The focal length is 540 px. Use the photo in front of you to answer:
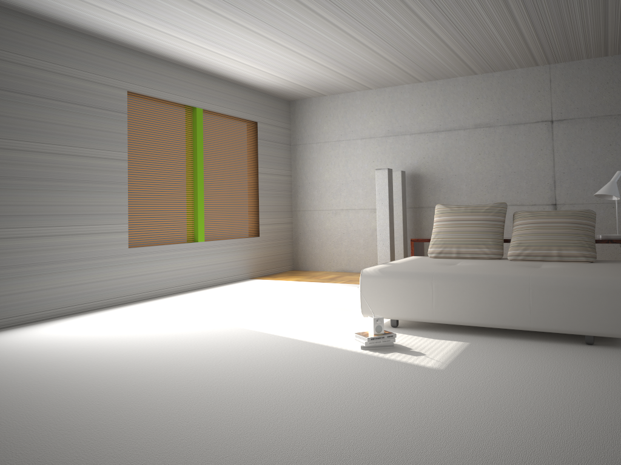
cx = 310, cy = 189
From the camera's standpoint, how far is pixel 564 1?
17.9 ft

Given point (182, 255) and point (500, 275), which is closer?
point (500, 275)

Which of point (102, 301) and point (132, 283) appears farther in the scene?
point (132, 283)

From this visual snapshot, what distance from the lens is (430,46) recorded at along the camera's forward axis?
6.85 metres

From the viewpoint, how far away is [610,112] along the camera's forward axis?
24.4ft

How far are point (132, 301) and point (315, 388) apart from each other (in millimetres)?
3991

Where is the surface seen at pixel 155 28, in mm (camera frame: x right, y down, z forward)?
(-1731, -1800, 5988)

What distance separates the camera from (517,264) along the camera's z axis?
5069 mm

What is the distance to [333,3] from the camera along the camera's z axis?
5370mm

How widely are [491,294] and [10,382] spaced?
3523 mm

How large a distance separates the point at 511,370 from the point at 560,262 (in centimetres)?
207

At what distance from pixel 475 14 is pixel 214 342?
4276mm

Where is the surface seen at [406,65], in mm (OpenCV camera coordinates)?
(1373, -1794, 7707)

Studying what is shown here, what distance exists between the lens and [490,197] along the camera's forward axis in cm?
820

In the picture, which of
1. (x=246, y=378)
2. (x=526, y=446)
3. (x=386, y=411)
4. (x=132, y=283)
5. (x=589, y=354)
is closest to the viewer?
(x=526, y=446)

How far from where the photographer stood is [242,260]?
8.51 m

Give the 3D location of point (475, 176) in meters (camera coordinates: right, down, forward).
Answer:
(2.56, -0.20, 8.31)

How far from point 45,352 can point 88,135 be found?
2687mm

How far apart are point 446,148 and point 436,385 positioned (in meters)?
5.83

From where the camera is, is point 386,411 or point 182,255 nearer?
point 386,411

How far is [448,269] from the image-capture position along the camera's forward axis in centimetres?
473

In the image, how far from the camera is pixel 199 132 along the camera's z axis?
774 centimetres

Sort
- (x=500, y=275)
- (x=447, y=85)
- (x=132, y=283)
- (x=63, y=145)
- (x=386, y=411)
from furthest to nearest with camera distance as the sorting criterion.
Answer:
(x=447, y=85) → (x=132, y=283) → (x=63, y=145) → (x=500, y=275) → (x=386, y=411)
